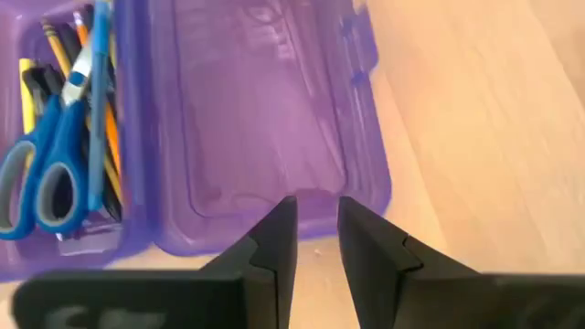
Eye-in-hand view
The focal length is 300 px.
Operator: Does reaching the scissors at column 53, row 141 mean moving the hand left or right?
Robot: left
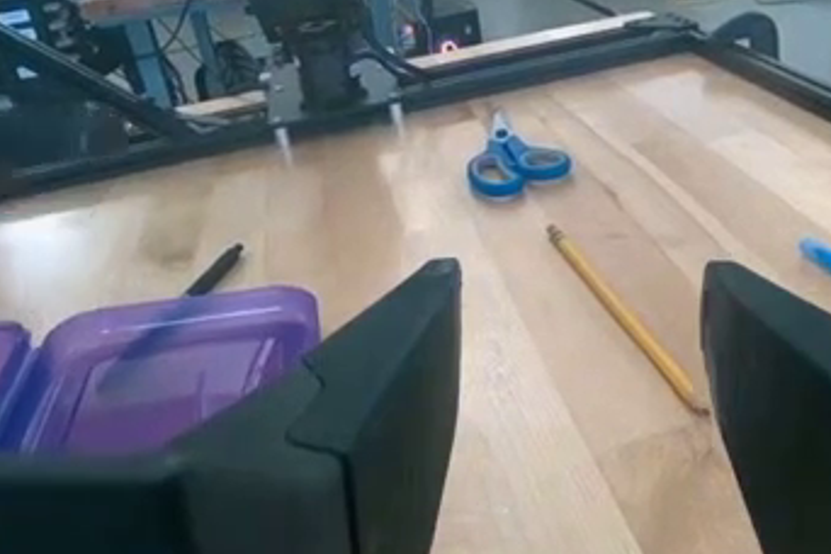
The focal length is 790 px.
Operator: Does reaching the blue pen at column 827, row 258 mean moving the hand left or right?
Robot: right
